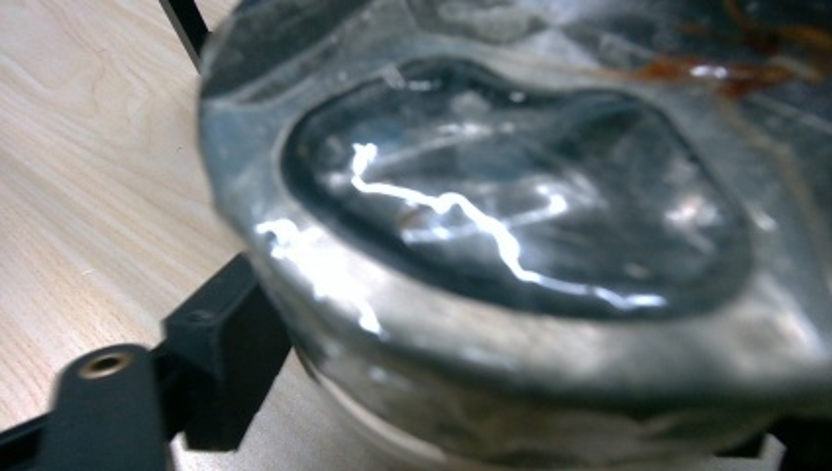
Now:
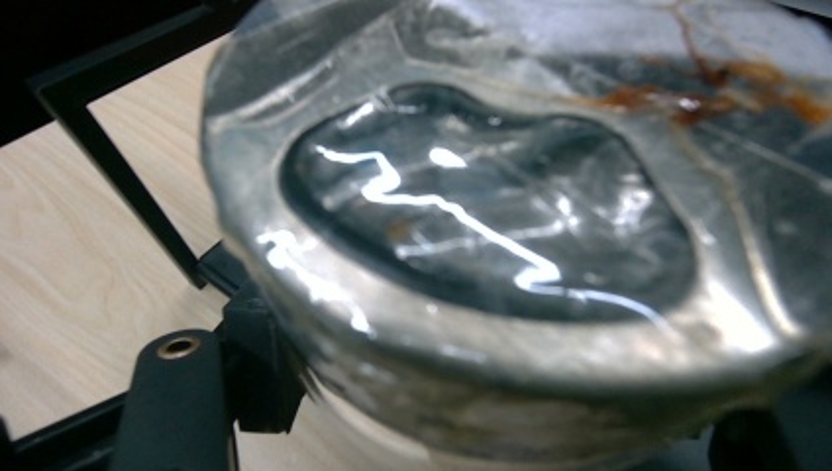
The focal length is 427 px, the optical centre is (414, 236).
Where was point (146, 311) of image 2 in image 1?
[141, 100]
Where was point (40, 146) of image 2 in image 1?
out of view
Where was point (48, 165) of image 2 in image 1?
out of view
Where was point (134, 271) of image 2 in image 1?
[128, 62]
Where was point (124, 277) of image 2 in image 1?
[116, 68]
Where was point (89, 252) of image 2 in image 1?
[75, 43]
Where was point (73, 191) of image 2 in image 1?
out of view
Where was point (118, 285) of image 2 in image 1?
[109, 75]
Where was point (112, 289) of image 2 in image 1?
[101, 79]
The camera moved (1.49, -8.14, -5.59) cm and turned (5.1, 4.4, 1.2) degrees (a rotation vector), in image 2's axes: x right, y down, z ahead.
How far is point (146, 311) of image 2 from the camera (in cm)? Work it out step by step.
Same point in image 1: (141, 100)
Lens distortion: small
With the camera's turn undone = (141, 100) rotated by (-5.1, -4.4, -1.2) degrees = (97, 141)
Shift in y = 141 - 311 = -170 px
Pixels from centre = 141 - 236 = -95 px
Depth = (focal length * move down - pixels from centre * move ahead) / shift = (427 * (-8.14) - (-95) * (-5.59)) / (-170) = (-3475.78 - 531.05) / (-170) = -4006.83 / (-170) = 23.6 cm
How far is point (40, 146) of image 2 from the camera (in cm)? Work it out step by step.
Same point in image 1: out of view, so can't triangulate
Depth ~ 30.6 cm
